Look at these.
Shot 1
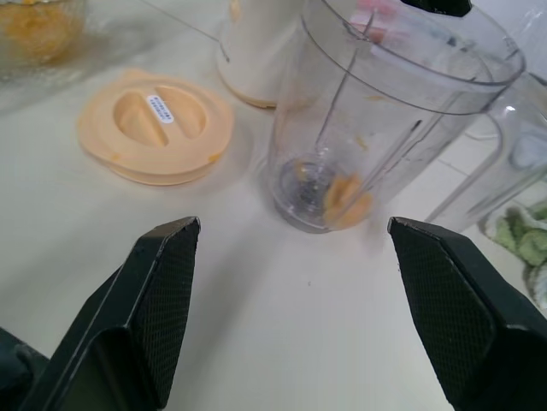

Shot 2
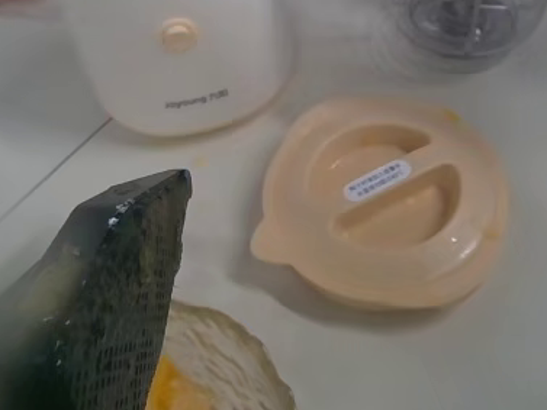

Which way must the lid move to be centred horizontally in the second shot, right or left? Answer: left
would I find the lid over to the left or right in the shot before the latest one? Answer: left
